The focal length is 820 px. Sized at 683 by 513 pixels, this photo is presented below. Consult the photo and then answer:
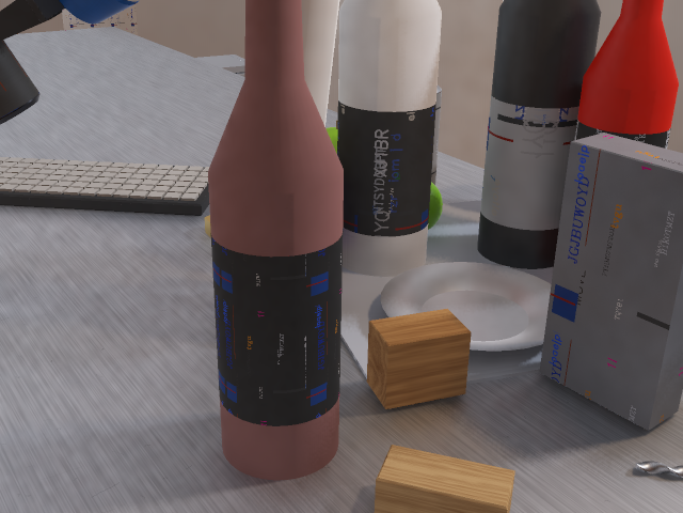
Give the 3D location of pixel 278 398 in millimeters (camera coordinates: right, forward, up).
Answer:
(-37, 479, -82)

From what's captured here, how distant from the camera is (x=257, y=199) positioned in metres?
0.429

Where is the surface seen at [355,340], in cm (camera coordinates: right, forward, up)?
(1.1, 65.5, -6.7)

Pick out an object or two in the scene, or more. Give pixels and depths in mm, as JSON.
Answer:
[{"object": "keyboard", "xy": [104, 186], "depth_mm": 939}, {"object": "block", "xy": [440, 484], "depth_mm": 459}, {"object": "plate", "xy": [476, 300], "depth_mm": 712}]

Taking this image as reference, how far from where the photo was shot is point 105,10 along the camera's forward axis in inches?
24.71

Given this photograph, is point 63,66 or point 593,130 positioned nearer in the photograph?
point 593,130

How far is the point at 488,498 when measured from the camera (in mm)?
449

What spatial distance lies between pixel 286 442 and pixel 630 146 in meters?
0.288

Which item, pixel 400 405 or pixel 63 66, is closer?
pixel 400 405

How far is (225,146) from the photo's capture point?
1.443 ft

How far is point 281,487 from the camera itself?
0.497 metres

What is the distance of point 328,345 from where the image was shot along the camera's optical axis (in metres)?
0.482

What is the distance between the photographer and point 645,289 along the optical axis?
525mm

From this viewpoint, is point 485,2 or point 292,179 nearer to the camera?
point 292,179

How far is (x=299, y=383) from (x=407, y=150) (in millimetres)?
301

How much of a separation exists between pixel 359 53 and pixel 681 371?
0.353m

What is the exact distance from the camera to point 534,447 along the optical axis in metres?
0.538

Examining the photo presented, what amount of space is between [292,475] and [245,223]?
166 mm
